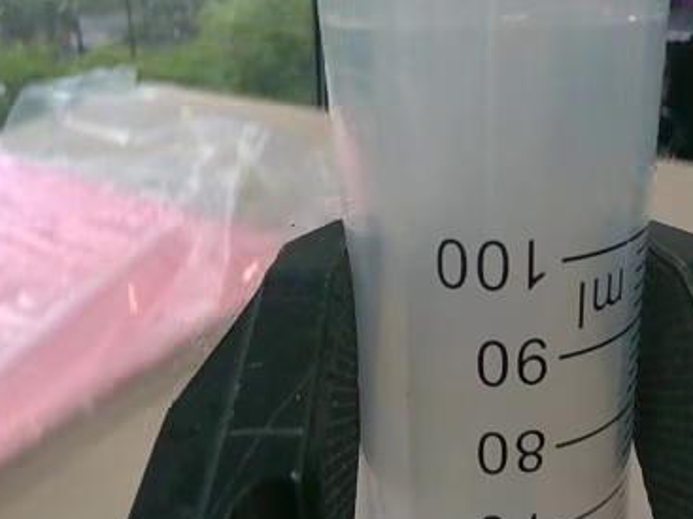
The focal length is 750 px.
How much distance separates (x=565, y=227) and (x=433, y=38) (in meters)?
0.022

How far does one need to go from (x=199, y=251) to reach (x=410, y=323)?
0.293m

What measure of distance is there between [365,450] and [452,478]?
1.2 centimetres

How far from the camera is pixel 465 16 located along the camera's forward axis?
6.6cm

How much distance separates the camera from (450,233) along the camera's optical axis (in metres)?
0.073

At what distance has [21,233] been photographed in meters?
0.365

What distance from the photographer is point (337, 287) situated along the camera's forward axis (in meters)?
0.081

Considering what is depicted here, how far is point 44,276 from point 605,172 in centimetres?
30.5

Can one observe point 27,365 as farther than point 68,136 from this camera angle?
No

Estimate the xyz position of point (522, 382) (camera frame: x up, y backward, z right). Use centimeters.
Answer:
(-1.3, -7.7, 1.8)

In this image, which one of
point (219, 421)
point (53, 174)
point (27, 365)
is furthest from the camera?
point (53, 174)

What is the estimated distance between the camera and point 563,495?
83 mm

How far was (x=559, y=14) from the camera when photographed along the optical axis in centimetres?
6.6

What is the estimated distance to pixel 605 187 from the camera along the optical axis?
7.2cm

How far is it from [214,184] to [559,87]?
355 mm

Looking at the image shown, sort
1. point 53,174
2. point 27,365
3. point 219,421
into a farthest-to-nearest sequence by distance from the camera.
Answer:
point 53,174
point 27,365
point 219,421

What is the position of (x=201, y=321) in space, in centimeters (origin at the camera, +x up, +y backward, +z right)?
(-2.6, -32.9, -6.2)

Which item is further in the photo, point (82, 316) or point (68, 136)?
point (68, 136)

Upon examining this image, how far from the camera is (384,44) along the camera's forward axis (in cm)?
7.2

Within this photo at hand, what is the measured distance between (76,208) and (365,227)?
336 mm

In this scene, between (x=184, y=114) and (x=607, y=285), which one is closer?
(x=607, y=285)

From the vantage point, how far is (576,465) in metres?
0.082

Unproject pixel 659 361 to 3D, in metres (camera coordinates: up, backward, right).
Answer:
(-0.011, -0.079, 0.034)
